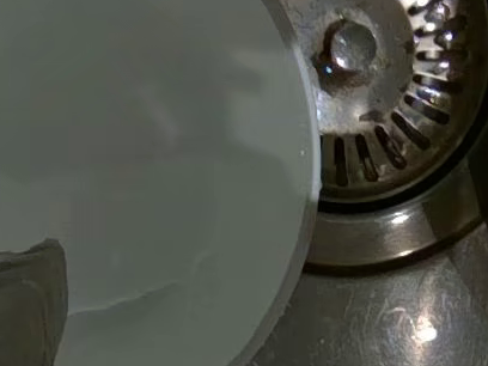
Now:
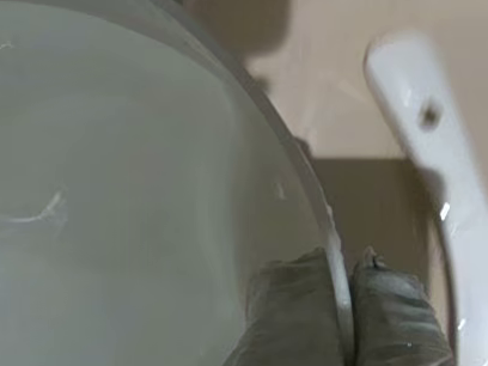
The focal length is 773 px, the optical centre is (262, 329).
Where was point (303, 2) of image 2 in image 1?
out of view
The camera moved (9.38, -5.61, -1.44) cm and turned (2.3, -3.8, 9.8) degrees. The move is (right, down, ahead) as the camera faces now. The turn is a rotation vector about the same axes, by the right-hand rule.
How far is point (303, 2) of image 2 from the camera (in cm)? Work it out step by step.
In image 1: out of view, so can't triangulate
Depth by eye ~ 21.1 cm
